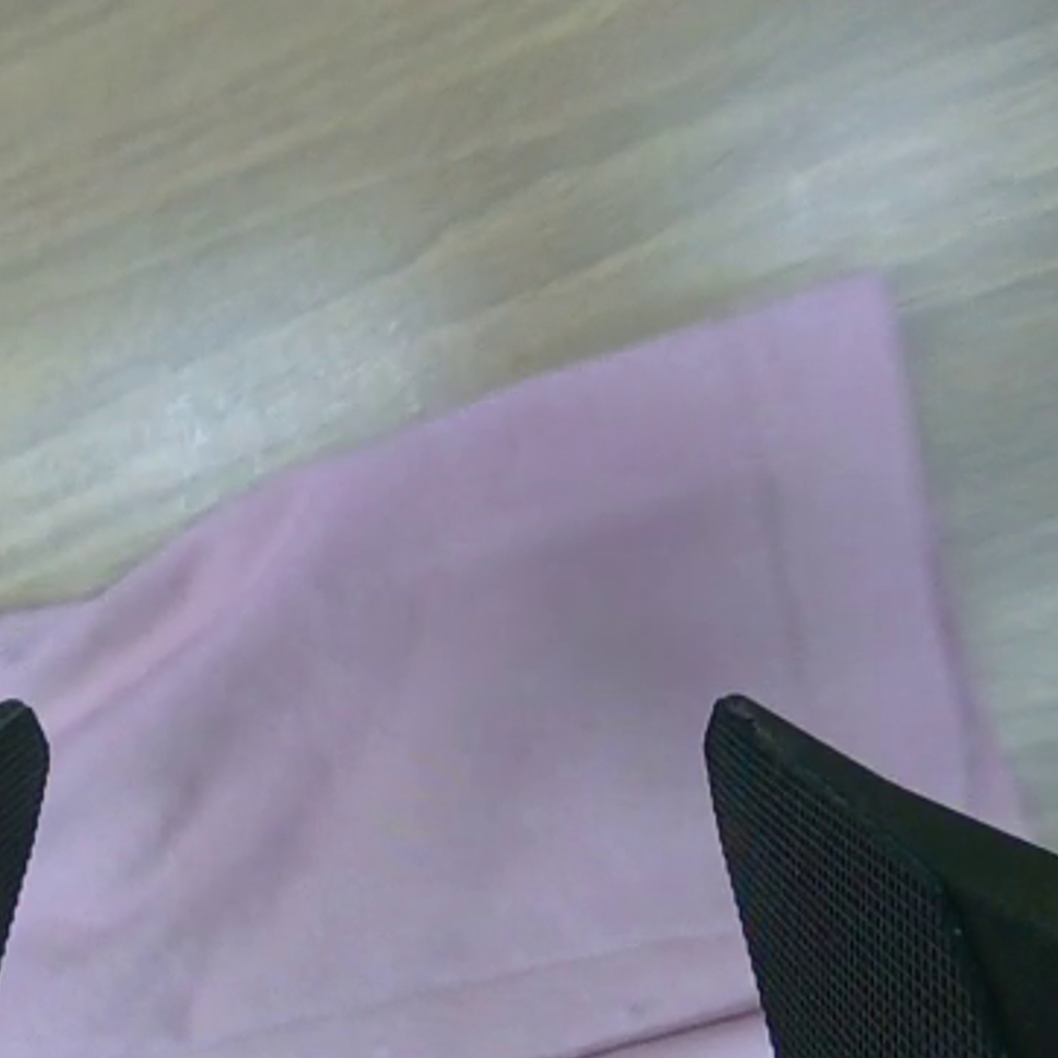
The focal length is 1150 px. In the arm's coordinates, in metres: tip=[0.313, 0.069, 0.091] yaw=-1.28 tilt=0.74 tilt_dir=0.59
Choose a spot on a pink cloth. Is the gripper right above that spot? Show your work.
Pink cloth: pixel (378, 983)
Going straight down, the gripper lands at: (490, 603)
Gap right in the image ≈ -0.025 m
Gap up in the image ≈ -0.086 m
Image right, in the arm's axes = (cos(yaw), sin(yaw)) = (cos(-1.28), sin(-1.28)) = (0.287, -0.958)
Image up, in the arm's axes = (-sin(yaw), cos(yaw)) = (0.958, 0.287)
Move = gap right × image right + gap up × image up = -0.025 × (0.287, -0.958) + (-0.086) × (0.958, 0.287) = (-0.090, -0.001) m
New position = tip + move = (0.313, 0.069) + (-0.090, -0.001) = (0.223, 0.068) m
Length of the move = √((-0.090)² + (-0.001)²) = 0.090 m
Lined up (within 0.02 m)? 0.090 ≥ 0.02, so no
